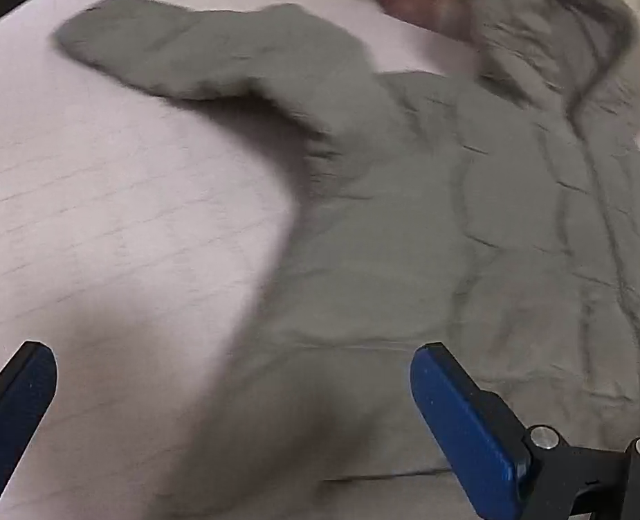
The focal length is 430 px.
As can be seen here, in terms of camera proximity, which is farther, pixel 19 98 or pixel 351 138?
pixel 19 98

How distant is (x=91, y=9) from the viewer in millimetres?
343

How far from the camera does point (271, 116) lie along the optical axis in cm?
31.5

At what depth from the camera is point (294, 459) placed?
0.519 feet

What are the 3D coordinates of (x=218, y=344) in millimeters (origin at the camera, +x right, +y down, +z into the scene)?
(-51, 44, 211)

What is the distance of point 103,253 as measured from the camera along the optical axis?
8.77 inches

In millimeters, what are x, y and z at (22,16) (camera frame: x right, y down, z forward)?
(-361, -306, 370)

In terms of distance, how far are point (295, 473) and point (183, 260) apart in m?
0.134

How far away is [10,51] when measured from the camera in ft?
1.067

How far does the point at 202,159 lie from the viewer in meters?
0.278

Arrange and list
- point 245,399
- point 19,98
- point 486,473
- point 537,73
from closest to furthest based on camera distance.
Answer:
point 486,473, point 245,399, point 19,98, point 537,73

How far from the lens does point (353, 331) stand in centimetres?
19.3

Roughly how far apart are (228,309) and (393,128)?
0.146 metres

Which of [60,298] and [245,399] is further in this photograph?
[60,298]

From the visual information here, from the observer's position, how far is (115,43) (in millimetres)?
325

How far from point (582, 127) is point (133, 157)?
424mm

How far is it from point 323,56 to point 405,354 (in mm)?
180

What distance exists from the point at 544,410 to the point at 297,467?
5.01 inches

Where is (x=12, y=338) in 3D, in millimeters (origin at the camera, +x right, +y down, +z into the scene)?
(-162, 47, 183)

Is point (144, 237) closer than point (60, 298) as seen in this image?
No

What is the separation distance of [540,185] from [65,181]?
0.345 meters

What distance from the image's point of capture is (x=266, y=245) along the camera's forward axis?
0.821ft

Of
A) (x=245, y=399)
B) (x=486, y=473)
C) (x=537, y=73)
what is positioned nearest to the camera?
(x=486, y=473)
